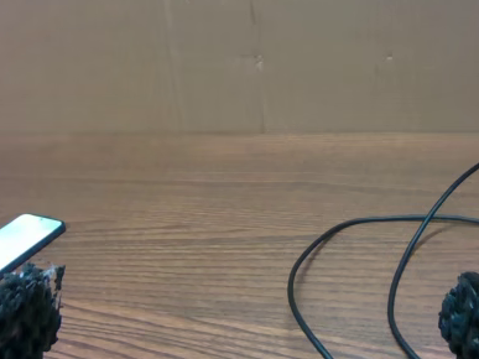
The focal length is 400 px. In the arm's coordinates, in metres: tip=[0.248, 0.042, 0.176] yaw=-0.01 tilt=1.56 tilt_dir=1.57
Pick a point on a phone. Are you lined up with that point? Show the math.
Phone: at (4, 251)
Going straight down, the gripper lands: below the image
Offset right in the image ≈ -0.297 m
Offset up in the image ≈ 0.262 m
Image right, in the arm's axes = (cos(yaw), sin(yaw)) = (cos(-0.01), sin(-0.01)) = (1.000, -0.010)
Image up, in the arm's axes = (-sin(yaw), cos(yaw)) = (0.010, 1.000)
Move = offset right * image right + offset up * image up = -0.297 * (1.000, -0.010) + 0.262 * (0.010, 1.000) = (-0.294, 0.265) m
Goal = tip + move = (0.248, 0.042) + (-0.294, 0.265) = (-0.046, 0.307) m
Length of the move = sqrt((-0.294)^2 + 0.265^2) = 0.396 m
Lined up (within 0.02 m)? 0.396 >= 0.02, so no
